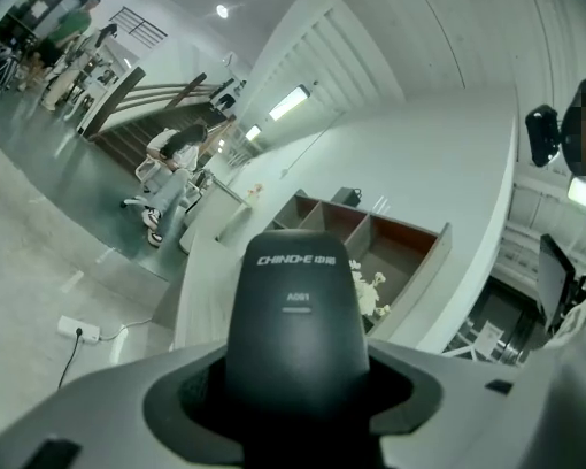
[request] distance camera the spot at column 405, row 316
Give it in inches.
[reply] 16
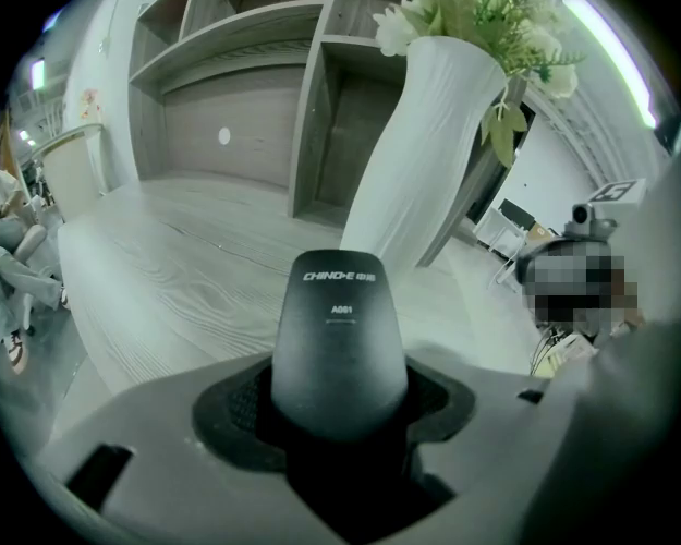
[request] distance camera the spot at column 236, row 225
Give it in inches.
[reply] 9
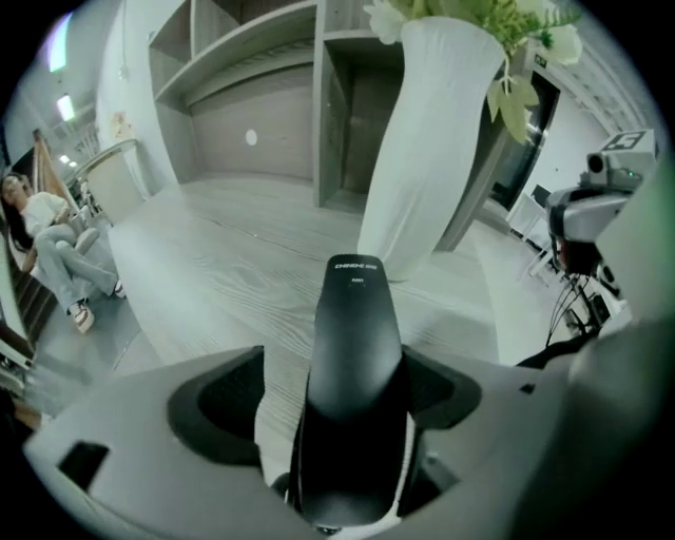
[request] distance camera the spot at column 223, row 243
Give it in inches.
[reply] 8
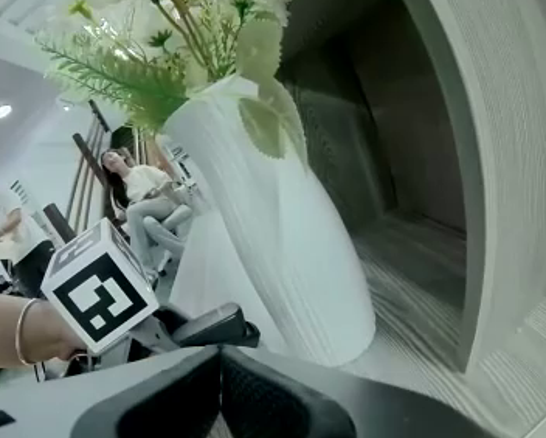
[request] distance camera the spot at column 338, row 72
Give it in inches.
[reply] 12
